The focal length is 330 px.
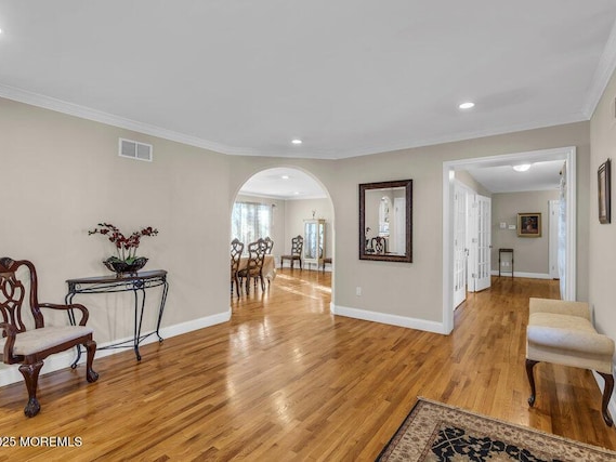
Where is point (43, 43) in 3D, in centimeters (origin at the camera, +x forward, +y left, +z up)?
(223, 170, 121)

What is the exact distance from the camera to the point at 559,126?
3.38 m

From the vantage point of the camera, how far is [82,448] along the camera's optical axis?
206 centimetres

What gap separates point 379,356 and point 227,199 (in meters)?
2.92

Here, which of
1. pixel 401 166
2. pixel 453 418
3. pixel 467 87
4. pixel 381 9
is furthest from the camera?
pixel 401 166

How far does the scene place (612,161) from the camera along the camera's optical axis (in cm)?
230

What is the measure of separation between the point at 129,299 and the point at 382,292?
3187 millimetres

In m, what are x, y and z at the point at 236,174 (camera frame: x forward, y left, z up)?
(4.87, 1.02, 0.81)

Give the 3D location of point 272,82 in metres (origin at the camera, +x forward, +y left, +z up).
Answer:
(2.71, 0.28, 1.20)

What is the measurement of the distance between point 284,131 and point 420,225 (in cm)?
214

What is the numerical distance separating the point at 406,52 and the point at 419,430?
250cm

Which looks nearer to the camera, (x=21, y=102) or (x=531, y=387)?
(x=531, y=387)

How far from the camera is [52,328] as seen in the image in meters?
2.88

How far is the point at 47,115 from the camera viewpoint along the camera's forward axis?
3.17 meters

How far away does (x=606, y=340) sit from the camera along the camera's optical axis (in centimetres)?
214

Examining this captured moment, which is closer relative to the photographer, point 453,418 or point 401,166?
point 453,418

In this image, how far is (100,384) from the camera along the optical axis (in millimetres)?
2909

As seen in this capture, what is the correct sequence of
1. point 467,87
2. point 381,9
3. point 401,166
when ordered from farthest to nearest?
point 401,166
point 467,87
point 381,9

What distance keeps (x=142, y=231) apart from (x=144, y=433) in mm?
2229

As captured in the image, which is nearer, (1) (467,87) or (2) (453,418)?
(2) (453,418)

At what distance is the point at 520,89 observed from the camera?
8.97 feet

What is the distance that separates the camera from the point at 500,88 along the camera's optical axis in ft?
8.91

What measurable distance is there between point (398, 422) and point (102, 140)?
3776 millimetres
